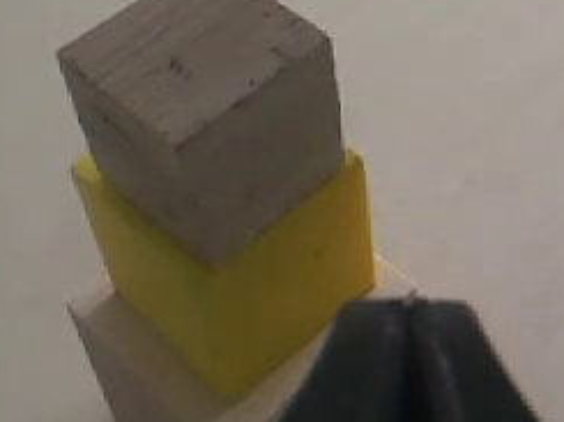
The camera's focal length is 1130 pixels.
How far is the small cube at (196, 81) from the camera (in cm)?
29.2
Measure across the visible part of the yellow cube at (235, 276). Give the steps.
Real size ~ 8.1 cm
Opposite edges: (111, 278), (373, 274)
Apparent size = sqrt((373 - 111)**2 + (278 - 274)**2) = 262 px
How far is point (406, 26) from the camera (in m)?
0.584
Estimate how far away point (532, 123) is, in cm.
52.7
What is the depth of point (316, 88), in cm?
28.8
